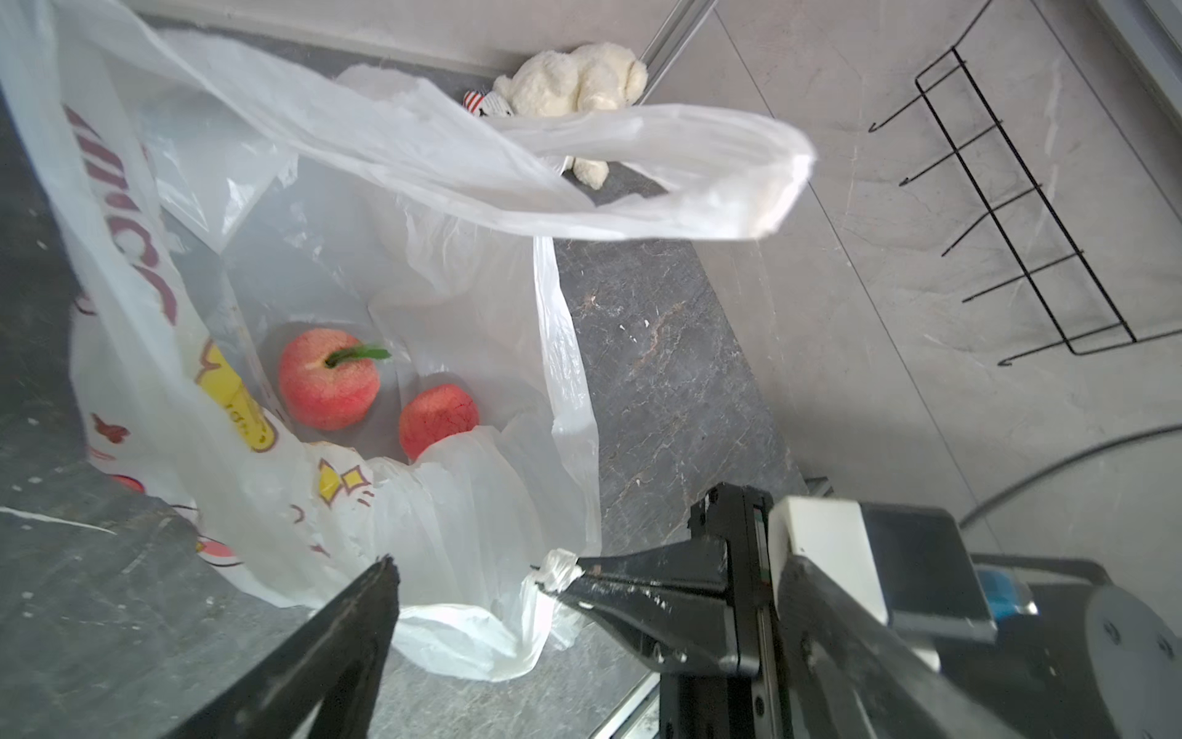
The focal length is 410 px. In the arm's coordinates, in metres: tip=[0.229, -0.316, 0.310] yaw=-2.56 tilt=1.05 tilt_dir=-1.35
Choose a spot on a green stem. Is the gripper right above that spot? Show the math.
Green stem: pixel (359, 354)
Spot straight below the gripper: (426, 586)
Offset right in the image ≈ -0.057 m
Offset up in the image ≈ 0.139 m
Image right, in the arm's axes = (cos(yaw), sin(yaw)) = (cos(-2.56), sin(-2.56)) = (-0.836, -0.549)
Image up, in the arm's axes = (-sin(yaw), cos(yaw)) = (0.549, -0.836)
Move = offset right × image right + offset up × image up = -0.057 × (-0.836, -0.549) + 0.139 × (0.549, -0.836) = (0.124, -0.085) m
Goal = tip + move = (0.229, -0.316) + (0.124, -0.085) = (0.353, -0.401) m
Length of the move = √(0.124² + (-0.085)²) = 0.150 m
Lined up (within 0.02 m)? 0.150 ≥ 0.02, so no
